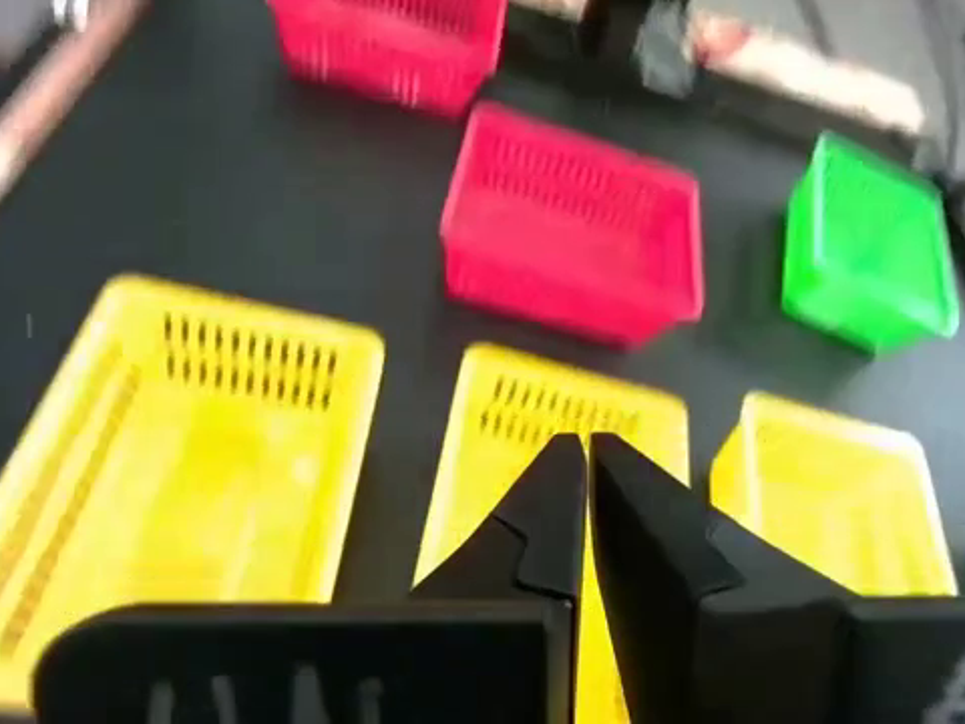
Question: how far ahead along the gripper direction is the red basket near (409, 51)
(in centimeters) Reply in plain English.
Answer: Approx. 38.4 cm.

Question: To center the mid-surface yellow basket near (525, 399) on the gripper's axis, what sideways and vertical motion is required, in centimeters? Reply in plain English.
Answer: The in-plane displacement from the gripper axis to the mid-surface yellow basket near (525, 399) amounts to 1.6 cm to the left and 7.6 cm down.

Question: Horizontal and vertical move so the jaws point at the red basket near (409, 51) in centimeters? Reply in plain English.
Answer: Roughly 9.6 cm to the left and 9.5 cm up.

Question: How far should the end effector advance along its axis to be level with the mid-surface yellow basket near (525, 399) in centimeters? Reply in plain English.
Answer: Around 20.2 cm forward.

